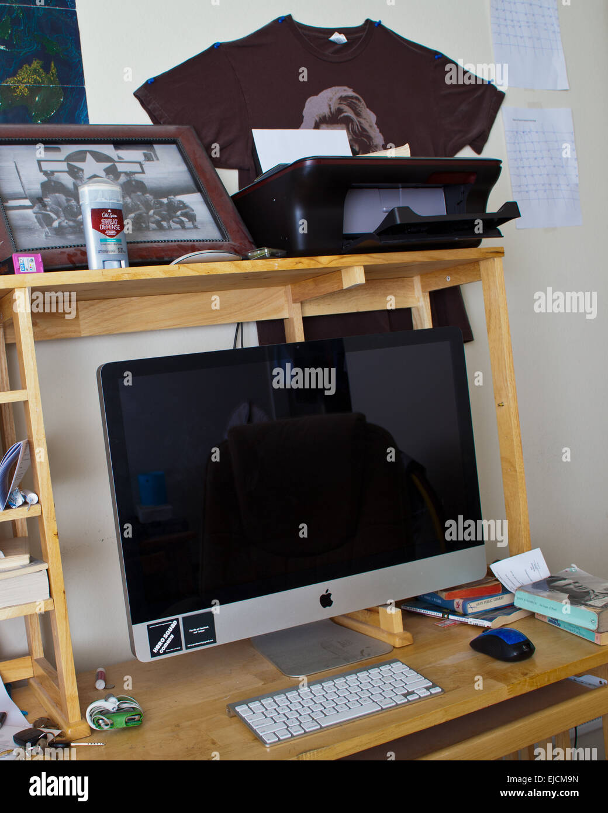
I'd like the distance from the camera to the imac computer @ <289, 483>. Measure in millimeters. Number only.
1756

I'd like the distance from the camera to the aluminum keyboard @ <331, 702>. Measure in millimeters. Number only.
1592

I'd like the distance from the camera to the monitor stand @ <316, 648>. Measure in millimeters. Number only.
1794

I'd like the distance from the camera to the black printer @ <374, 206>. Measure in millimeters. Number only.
1869

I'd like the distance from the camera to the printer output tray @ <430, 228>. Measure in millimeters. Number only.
1842

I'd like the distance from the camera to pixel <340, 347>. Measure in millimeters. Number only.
1807

